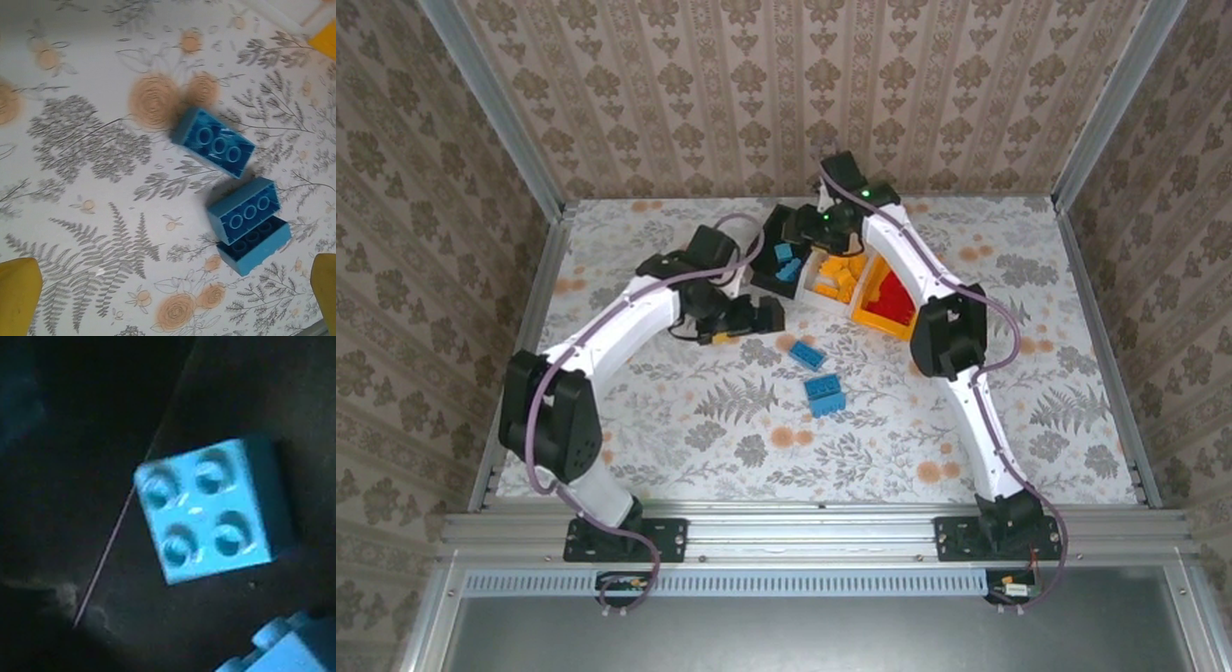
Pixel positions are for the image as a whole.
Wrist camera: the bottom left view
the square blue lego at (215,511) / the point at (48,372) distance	53 mm
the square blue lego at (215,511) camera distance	171 mm
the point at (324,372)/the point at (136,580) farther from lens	the point at (136,580)
